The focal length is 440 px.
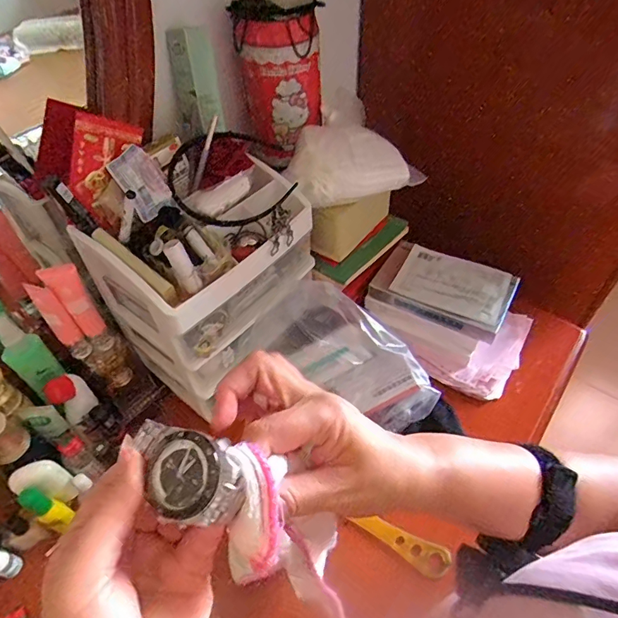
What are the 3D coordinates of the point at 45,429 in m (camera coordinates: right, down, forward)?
(-0.313, 0.143, 0.517)

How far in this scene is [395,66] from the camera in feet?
1.560

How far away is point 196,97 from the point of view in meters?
0.531

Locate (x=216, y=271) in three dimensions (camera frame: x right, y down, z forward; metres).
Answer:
(-0.101, -0.041, 0.475)

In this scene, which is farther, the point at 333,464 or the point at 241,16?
the point at 241,16

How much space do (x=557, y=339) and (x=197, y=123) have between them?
2.060 feet

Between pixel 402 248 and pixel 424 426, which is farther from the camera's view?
pixel 402 248

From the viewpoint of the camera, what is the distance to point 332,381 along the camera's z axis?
1.914ft

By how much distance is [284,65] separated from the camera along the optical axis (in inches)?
21.55

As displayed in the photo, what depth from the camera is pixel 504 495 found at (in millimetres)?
281

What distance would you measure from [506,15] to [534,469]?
0.984ft

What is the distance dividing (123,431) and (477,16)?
60.7 cm

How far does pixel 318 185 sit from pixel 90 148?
10.18 inches

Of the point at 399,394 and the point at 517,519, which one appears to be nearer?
the point at 517,519

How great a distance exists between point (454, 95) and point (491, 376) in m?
0.386

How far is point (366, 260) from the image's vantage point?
0.660m

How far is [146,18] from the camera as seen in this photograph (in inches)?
17.80

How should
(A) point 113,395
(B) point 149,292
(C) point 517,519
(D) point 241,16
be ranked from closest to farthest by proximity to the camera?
(C) point 517,519 → (B) point 149,292 → (D) point 241,16 → (A) point 113,395

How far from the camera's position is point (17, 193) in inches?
20.65

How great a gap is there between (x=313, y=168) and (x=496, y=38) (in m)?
0.268

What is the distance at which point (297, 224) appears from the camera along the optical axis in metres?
0.566

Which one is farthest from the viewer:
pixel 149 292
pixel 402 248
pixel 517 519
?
pixel 402 248

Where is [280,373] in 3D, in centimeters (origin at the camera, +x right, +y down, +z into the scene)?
(-1.7, 3.8, 25.8)
